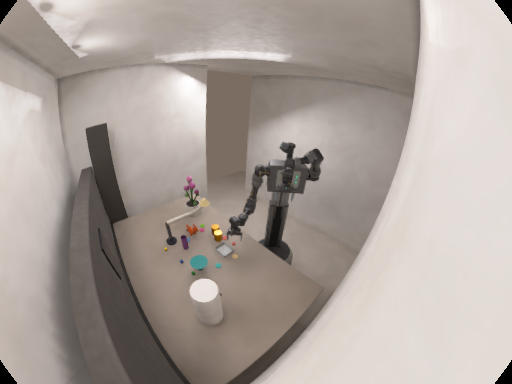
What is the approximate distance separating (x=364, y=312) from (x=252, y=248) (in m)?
1.657

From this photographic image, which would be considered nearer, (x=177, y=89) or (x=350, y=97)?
(x=177, y=89)

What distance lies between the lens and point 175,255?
1.498 metres

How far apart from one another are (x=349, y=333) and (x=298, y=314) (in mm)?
1307

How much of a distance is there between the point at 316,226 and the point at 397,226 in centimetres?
308.4

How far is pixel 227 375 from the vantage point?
68.8 centimetres

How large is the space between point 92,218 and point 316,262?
263.1 centimetres

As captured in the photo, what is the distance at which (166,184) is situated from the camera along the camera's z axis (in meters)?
2.291

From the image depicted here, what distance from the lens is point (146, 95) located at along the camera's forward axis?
162.1cm

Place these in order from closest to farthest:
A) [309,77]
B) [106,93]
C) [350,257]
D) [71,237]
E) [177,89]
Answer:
[71,237], [106,93], [177,89], [309,77], [350,257]

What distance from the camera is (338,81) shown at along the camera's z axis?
2014mm

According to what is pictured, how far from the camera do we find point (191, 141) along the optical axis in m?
2.318

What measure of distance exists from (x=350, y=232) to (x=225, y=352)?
246.3 cm

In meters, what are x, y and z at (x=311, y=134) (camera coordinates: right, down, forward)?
(0.838, -0.868, 2.610)

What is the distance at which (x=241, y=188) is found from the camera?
4231 millimetres

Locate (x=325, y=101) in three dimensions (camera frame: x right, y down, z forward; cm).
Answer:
(98.1, -127.8, 226.4)

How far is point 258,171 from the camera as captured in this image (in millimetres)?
1641

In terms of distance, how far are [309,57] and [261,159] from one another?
2.345 metres

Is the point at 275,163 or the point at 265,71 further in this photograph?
the point at 265,71

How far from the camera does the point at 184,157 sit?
2339 millimetres

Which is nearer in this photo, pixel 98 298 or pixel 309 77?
pixel 98 298

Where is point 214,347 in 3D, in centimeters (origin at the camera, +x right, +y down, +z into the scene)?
(-26.1, 97.6, 84.9)

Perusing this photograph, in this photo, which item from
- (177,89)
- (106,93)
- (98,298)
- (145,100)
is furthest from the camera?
(177,89)
